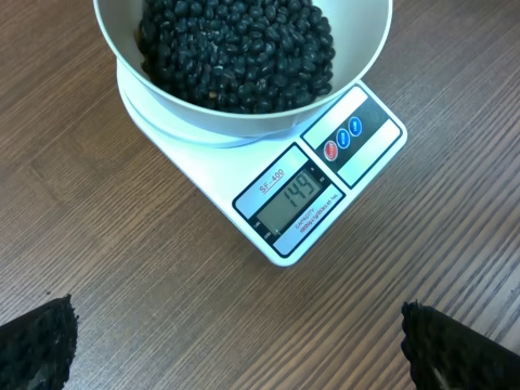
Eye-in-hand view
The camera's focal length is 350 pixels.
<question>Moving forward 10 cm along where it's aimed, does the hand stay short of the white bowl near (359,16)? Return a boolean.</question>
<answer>True</answer>
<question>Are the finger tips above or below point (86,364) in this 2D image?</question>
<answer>Above</answer>
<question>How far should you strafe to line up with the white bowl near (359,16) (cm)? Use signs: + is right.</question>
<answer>7.3</answer>
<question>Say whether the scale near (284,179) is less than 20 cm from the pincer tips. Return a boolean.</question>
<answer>True</answer>
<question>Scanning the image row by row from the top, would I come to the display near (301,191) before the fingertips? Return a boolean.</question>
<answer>True</answer>
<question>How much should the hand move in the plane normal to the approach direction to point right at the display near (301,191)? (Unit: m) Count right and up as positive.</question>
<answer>0.040, -0.038</answer>
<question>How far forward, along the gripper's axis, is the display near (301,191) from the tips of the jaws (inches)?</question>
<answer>6.4</answer>
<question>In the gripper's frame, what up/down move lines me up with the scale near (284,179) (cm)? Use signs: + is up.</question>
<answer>-2.9</answer>
